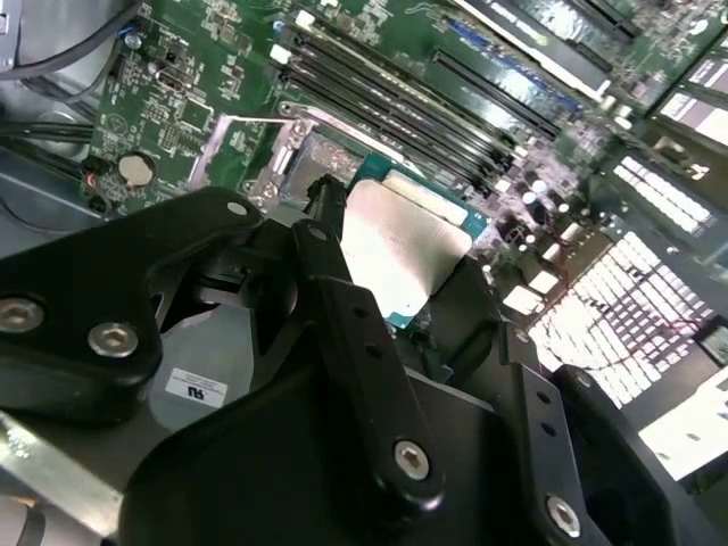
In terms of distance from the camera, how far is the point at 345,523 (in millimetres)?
59

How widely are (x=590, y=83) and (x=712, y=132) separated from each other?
3.94 inches

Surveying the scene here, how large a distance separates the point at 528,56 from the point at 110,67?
0.223 metres

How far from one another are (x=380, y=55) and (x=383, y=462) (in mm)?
236

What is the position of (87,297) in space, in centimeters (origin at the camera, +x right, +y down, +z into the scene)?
(-4.2, 0.4, 6.7)

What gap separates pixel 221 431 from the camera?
0.063 metres

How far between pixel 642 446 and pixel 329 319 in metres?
0.075

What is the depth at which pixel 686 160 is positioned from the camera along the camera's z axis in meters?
0.222

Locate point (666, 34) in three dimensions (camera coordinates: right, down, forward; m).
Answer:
(0.168, -0.130, 0.246)

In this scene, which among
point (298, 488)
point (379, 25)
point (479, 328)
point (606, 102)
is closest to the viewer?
point (298, 488)

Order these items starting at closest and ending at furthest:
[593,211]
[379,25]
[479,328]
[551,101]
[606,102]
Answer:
[479,328]
[606,102]
[379,25]
[551,101]
[593,211]

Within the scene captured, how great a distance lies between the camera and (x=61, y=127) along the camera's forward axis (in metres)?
0.278

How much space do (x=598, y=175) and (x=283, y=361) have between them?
0.270m

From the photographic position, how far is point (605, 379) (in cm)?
24.1

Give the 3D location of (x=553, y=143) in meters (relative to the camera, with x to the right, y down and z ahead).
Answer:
(0.119, -0.078, 0.280)

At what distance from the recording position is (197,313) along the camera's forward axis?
0.334ft

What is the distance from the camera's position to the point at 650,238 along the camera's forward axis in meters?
0.256

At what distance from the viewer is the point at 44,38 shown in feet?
0.832

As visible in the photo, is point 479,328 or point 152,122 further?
point 152,122

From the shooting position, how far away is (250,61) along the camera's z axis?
250 mm

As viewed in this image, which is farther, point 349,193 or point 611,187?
point 611,187

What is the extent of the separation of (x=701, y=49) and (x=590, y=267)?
13.6 centimetres

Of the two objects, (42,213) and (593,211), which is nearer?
(42,213)
